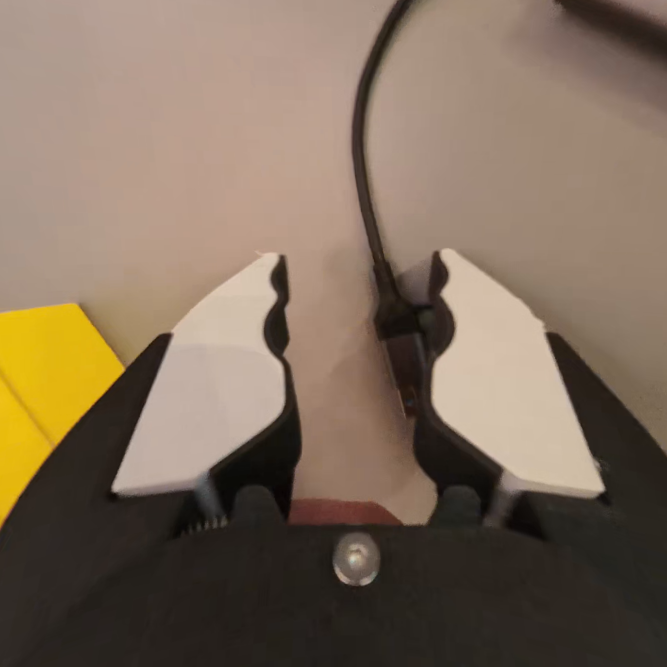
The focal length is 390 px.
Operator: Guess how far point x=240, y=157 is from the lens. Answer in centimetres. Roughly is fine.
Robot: 16 centimetres
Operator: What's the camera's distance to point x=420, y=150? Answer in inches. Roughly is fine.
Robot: 5 inches
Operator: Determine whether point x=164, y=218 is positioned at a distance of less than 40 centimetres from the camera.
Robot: yes
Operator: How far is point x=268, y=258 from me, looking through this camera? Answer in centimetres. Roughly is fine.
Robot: 12 centimetres
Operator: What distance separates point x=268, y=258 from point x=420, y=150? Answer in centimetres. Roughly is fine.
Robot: 7 centimetres
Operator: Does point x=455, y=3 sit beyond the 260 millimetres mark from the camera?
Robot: no
